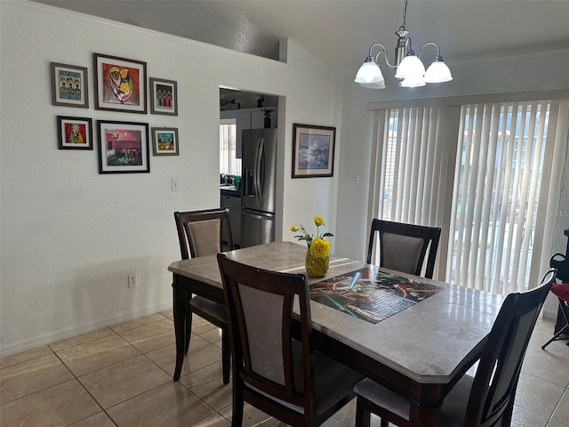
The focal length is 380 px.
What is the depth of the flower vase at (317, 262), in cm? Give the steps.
Opposite edges: (310, 249), (310, 278)
True size ~ 16.4 cm
Apparent size = 278 - 249 = 29 px
Distance = focal length * true size / apparent size = 380 * 16.4 / 29 = 214.9 cm
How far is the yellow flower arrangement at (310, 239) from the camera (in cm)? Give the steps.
Opposite edges: (290, 226), (328, 255)
True size ~ 26.0 cm
Apparent size = sqrt((328 - 290)**2 + (255 - 226)**2) = 48 px
Distance = focal length * true size / apparent size = 380 * 26.0 / 48 = 205.8 cm
